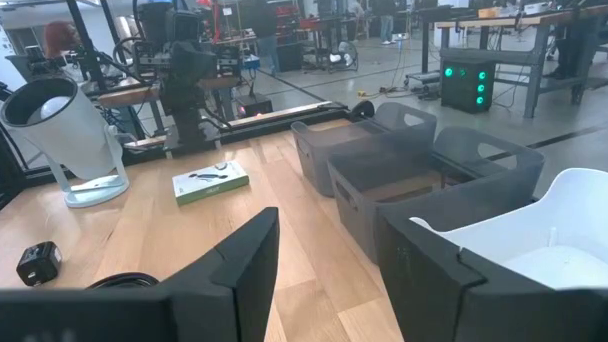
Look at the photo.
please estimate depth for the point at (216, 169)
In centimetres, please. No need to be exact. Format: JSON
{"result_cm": 56}

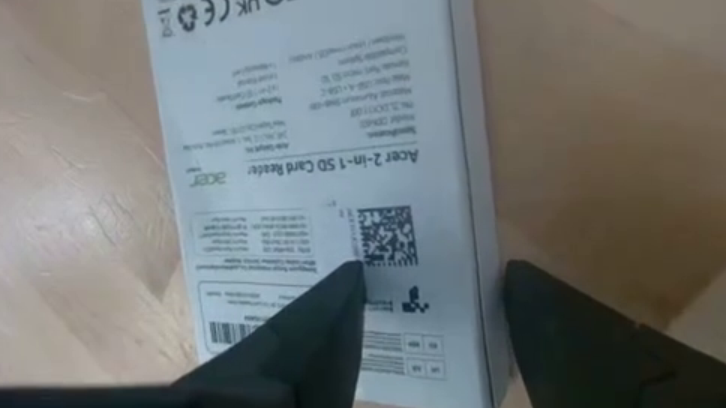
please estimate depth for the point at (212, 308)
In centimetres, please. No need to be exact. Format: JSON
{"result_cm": 12}

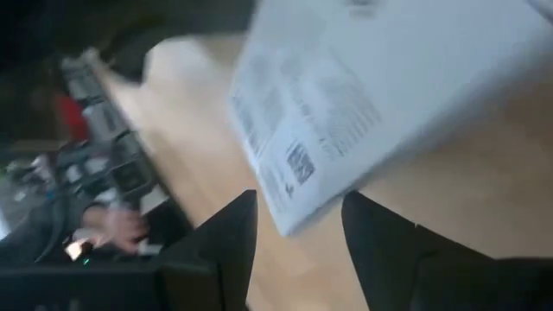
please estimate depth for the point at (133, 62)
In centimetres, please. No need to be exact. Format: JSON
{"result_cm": 14}

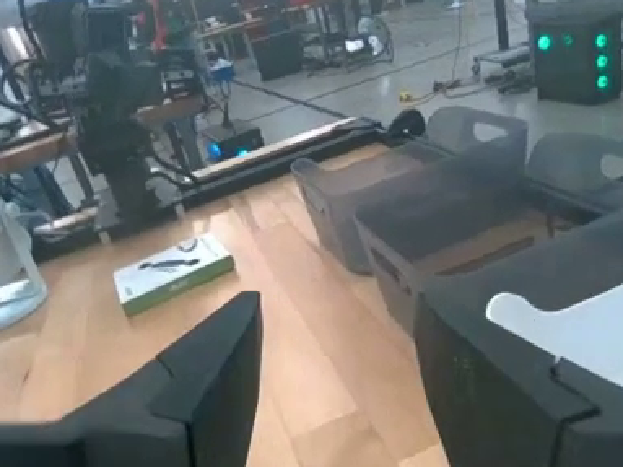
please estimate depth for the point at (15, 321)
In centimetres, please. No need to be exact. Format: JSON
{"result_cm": 55}

